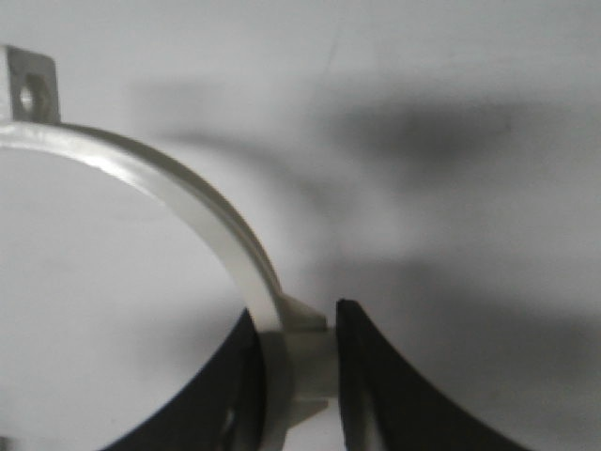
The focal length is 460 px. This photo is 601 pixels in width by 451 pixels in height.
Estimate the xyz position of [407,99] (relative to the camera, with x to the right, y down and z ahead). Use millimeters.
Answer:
(36, -38, 152)

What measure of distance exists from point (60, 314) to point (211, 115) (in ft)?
0.289

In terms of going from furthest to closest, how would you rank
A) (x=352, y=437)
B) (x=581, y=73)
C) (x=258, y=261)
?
(x=581, y=73), (x=258, y=261), (x=352, y=437)

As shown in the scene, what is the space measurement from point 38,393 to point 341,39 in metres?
0.163

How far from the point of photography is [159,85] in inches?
6.11

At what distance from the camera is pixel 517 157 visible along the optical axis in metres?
0.153

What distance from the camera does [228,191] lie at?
158 millimetres

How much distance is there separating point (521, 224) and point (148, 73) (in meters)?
0.134

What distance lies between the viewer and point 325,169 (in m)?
0.156

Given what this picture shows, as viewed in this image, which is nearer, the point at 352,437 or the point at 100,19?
the point at 352,437

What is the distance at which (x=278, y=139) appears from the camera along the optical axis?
15.5 cm

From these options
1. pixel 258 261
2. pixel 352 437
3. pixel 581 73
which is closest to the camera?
pixel 352 437

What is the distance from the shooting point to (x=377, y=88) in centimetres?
15.2

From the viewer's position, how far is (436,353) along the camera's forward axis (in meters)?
0.161

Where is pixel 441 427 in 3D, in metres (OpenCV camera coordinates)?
(0.020, 0.030, 0.065)

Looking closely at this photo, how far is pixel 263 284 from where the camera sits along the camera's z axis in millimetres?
95

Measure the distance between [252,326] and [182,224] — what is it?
0.234ft

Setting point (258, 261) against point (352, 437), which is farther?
point (258, 261)

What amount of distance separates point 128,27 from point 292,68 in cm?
5.6

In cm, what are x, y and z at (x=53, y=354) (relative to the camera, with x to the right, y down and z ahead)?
(-8.7, 5.0, 16.6)

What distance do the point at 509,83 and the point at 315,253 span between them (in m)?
0.084

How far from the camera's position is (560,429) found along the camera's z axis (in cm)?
16.2
